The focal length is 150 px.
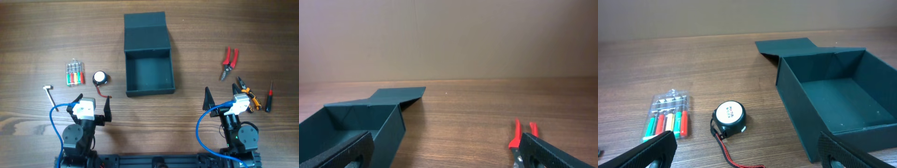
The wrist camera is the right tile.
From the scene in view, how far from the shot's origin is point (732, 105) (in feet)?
0.87

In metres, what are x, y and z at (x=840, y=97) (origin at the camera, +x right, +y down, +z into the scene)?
(0.202, 0.028, 0.329)

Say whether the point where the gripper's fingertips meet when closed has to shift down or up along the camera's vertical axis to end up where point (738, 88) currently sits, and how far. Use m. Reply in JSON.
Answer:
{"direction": "up", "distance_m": 0.024}

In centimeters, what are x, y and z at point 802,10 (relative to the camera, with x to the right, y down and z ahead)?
(20.5, -27.8, 56.0)

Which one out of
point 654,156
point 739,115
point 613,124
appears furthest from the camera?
point 613,124

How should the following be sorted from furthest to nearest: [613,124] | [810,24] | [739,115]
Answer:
[810,24] > [613,124] > [739,115]

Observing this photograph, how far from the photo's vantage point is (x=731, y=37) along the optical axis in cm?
57.0

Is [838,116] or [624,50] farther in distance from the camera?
[624,50]

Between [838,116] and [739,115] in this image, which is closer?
[739,115]

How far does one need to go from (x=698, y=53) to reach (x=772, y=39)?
0.27m

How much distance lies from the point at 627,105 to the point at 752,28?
46.4cm

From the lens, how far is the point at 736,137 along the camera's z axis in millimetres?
259

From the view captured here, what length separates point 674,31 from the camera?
0.56 meters

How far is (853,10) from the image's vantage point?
58.5cm

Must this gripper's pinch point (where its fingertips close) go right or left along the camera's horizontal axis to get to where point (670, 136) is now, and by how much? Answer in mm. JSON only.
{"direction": "left", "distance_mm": 45}

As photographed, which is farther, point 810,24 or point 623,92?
point 810,24

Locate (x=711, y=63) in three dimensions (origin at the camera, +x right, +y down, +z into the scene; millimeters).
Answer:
(-104, -60, 432)

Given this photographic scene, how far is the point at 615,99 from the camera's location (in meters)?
0.33

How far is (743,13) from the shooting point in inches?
21.44

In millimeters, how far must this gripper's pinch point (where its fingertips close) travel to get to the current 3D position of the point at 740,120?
151

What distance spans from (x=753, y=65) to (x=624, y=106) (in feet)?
1.02

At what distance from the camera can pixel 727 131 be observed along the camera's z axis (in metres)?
0.24

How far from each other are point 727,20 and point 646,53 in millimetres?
294

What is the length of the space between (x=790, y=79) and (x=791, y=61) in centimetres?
6.0

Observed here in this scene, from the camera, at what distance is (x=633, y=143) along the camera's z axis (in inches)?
9.85

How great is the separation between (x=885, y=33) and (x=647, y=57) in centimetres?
87.3

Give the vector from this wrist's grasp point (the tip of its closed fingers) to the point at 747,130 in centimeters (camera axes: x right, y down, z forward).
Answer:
(0.1, 4.8, 17.4)
